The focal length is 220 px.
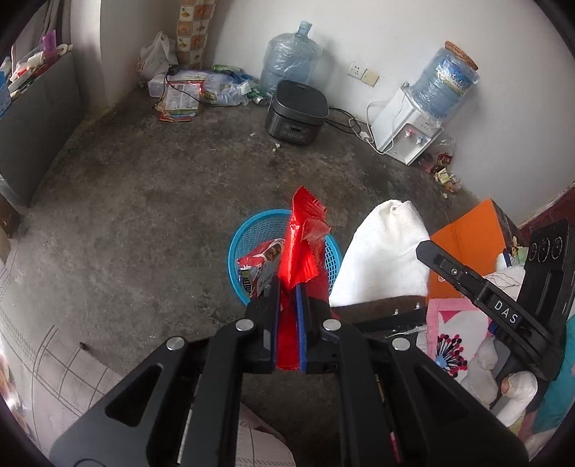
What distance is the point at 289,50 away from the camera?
2.505 ft

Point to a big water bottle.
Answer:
[288,58]

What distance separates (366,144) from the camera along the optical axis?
3.750 ft

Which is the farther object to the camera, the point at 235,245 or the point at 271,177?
the point at 271,177

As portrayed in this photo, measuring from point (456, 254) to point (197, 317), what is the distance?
951 mm

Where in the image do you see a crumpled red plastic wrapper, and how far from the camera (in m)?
(302, 244), 0.117 m

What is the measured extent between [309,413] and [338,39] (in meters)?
1.623

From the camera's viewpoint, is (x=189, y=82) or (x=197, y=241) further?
(x=189, y=82)

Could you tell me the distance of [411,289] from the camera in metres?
0.176

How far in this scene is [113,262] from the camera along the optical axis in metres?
0.510

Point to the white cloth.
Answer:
(382, 255)

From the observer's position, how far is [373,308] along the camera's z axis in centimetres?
71.5

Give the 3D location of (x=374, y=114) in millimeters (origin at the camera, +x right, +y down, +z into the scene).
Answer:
(552, -758, 1195)

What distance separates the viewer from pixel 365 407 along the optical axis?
41 millimetres

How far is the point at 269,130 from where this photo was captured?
2.912 ft

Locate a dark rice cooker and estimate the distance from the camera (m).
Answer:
(297,112), 0.750 m

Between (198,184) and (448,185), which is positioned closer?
(198,184)

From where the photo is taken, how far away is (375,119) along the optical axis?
121.3 cm

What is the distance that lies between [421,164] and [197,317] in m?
1.531

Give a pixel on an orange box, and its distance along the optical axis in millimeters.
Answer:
(465, 244), 665 millimeters

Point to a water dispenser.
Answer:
[407, 130]

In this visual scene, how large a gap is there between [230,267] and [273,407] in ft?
1.448

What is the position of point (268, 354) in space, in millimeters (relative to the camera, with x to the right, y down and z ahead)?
(-6, 40, 66)
